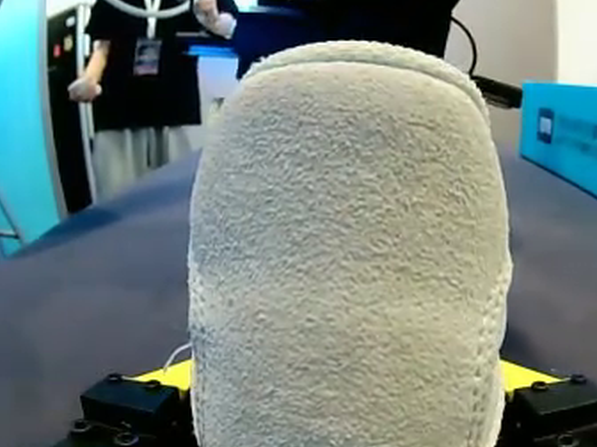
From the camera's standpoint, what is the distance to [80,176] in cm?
228.8

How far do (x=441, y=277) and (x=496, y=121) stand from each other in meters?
1.825

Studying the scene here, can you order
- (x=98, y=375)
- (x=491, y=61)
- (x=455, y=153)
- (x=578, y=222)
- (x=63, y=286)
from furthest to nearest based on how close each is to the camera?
(x=491, y=61)
(x=578, y=222)
(x=63, y=286)
(x=98, y=375)
(x=455, y=153)

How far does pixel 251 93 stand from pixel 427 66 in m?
0.034

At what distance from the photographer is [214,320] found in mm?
68

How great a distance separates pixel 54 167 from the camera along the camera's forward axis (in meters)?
2.138

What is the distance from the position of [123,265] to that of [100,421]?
21.9 centimetres

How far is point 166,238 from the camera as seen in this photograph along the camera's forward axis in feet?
1.033

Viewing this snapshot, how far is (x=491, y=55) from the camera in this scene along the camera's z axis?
4.746 ft

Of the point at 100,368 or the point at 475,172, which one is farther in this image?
the point at 100,368

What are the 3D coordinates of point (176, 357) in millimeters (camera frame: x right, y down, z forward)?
(-61, 65, 169)

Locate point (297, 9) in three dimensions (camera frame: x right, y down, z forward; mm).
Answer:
(-2, -71, 110)

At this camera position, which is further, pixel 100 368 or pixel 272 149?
pixel 100 368

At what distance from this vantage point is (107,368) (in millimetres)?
160

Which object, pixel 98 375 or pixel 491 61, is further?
pixel 491 61

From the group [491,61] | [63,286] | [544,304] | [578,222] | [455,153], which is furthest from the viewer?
[491,61]

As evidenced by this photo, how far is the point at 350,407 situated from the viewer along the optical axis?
56 mm

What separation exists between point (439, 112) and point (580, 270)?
234mm

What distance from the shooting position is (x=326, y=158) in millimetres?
62

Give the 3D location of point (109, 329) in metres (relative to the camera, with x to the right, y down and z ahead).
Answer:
(-0.111, 0.060, 0.191)

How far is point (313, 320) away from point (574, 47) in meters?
1.852

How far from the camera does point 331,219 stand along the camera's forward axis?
61 mm

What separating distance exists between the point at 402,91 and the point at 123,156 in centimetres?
112.8
